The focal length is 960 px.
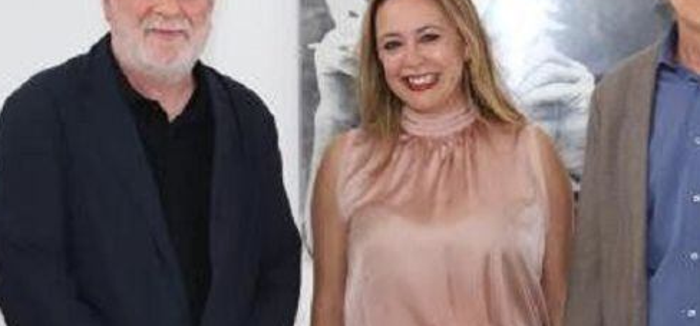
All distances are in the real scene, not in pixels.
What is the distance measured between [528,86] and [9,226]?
1.45m

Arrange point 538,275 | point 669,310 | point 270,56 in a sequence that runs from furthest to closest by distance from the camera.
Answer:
point 270,56
point 538,275
point 669,310

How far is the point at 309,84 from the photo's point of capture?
2613 millimetres

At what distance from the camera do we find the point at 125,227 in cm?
162

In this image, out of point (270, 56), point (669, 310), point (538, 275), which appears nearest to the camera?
point (669, 310)

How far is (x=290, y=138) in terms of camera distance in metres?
2.67

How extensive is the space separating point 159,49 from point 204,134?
0.55 feet

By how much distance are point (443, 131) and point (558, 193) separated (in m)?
0.25

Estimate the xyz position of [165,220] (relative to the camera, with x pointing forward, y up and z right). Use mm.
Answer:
(1655, -99, -313)

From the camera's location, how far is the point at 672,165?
1.51 metres

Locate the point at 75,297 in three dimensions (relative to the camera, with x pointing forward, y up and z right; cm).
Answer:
(161, -22, -46)

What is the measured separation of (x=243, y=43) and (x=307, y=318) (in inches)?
30.7

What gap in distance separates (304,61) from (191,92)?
853 mm

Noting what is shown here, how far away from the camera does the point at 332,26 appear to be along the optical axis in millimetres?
2584

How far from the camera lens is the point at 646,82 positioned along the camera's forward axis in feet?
5.10

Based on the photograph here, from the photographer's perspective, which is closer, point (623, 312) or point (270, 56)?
point (623, 312)

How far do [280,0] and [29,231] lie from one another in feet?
4.03

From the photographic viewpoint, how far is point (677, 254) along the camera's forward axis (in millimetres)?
1490

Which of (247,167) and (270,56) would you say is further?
(270,56)

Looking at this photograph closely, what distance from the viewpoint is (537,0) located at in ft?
8.34

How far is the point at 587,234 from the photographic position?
1625 mm

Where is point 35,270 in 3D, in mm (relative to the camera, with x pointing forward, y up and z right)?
(1588, -176, -512)
